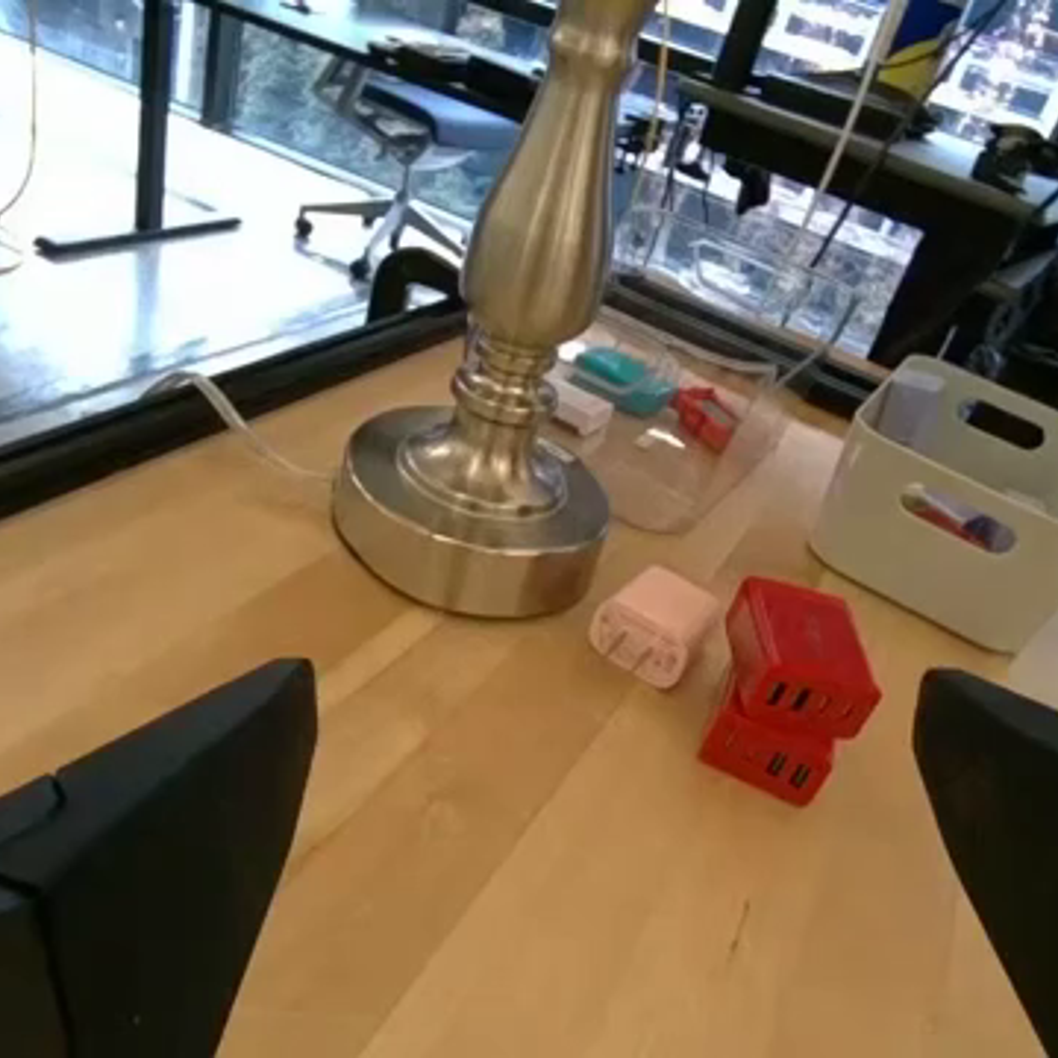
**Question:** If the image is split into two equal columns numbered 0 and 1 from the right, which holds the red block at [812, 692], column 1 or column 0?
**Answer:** column 0

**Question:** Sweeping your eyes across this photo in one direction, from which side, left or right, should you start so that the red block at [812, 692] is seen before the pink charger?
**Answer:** right

